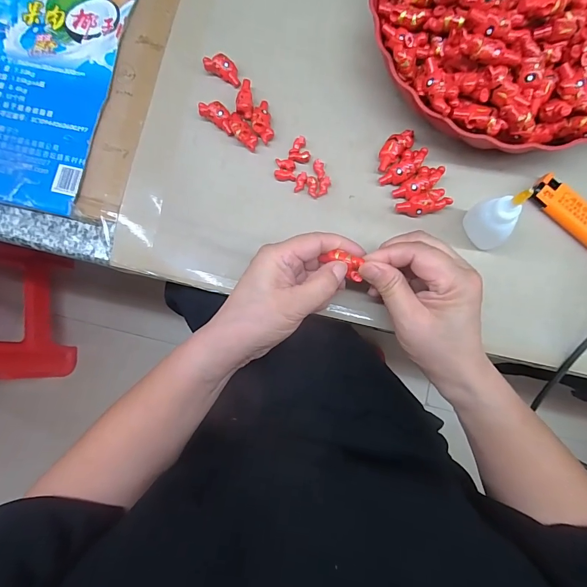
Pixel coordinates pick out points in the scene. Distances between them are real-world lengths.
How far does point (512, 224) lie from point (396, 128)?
0.131 meters

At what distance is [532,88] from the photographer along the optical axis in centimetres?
25.4

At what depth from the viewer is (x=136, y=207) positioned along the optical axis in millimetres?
327

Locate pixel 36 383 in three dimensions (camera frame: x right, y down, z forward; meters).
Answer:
(-0.902, 0.316, 1.277)

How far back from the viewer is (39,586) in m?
0.203

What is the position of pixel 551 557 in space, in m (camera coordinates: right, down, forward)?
(0.157, 0.161, 0.222)

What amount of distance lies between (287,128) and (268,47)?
8.3 cm

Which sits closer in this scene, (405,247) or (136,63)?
(405,247)

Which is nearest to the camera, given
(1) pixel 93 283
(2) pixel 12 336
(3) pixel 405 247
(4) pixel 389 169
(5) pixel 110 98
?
(3) pixel 405 247

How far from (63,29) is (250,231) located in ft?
0.892

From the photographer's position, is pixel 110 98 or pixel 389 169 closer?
pixel 389 169

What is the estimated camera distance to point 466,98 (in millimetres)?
265

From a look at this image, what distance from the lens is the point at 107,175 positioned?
33.0 centimetres

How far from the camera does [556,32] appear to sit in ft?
0.811

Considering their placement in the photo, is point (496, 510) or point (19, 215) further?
point (19, 215)

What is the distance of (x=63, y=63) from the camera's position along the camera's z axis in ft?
1.132

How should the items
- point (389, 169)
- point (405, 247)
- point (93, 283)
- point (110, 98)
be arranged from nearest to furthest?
point (405, 247), point (389, 169), point (110, 98), point (93, 283)

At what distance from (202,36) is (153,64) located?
0.175ft

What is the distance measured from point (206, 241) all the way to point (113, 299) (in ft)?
3.487

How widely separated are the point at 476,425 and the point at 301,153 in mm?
257

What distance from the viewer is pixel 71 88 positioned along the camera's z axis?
13.41 inches

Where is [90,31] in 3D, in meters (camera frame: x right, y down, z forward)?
(-0.193, -0.248, 0.345)

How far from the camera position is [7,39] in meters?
0.351
